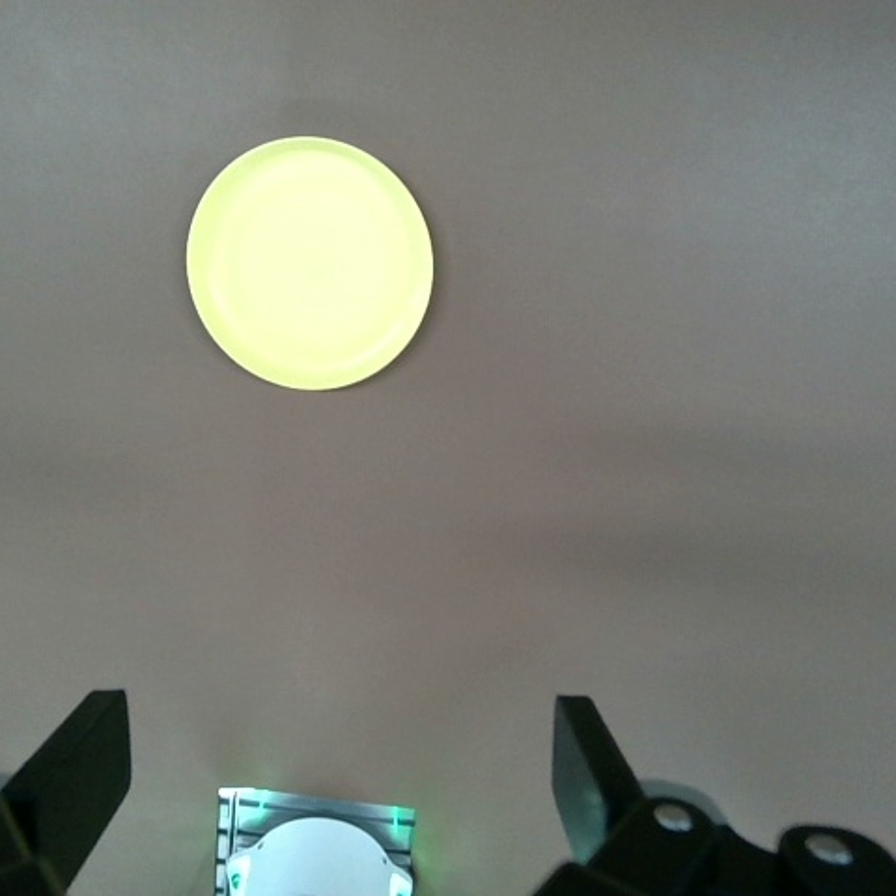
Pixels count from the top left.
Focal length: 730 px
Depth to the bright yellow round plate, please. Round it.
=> 0.55 metres
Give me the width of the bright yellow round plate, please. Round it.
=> 0.18 metres
